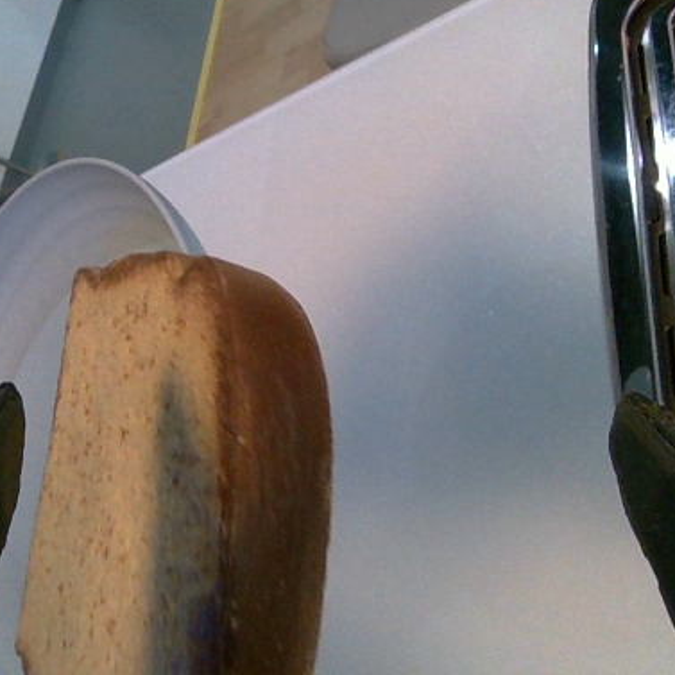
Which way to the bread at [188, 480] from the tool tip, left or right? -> left
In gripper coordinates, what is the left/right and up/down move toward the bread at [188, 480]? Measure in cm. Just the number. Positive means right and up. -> [-2.0, -2.6]
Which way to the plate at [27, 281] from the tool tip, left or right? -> left
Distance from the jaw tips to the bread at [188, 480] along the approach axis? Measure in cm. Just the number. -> 1.1
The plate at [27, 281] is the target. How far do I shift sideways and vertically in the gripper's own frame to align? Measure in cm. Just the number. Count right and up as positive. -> [-10.3, -8.6]
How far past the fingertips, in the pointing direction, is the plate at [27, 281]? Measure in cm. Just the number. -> 17.0
